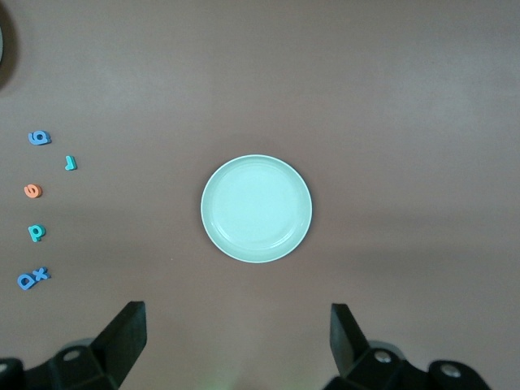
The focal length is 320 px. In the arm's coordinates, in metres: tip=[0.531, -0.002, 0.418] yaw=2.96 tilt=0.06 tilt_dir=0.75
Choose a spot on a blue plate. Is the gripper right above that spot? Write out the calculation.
Blue plate: pixel (255, 205)
Where the gripper would land: (262, 191)
Offset right in the picture: about -0.013 m
Offset up in the picture: about -0.026 m
Picture right, in the arm's axes = (cos(yaw), sin(yaw)) = (cos(2.96), sin(2.96)) = (-0.984, 0.181)
Picture up, in the arm's axes = (-sin(yaw), cos(yaw)) = (-0.181, -0.984)
Move = offset right * picture right + offset up * picture up = -0.013 * (-0.984, 0.181) + (-0.026) * (-0.181, -0.984) = (0.017, 0.023) m
New position = tip + move = (0.531, -0.002) + (0.017, 0.023) = (0.548, 0.021) m
Length of the move = sqrt(0.017^2 + 0.023^2) = 0.029 m
Lined up (within 0.02 m)? 0.029 >= 0.02, so no
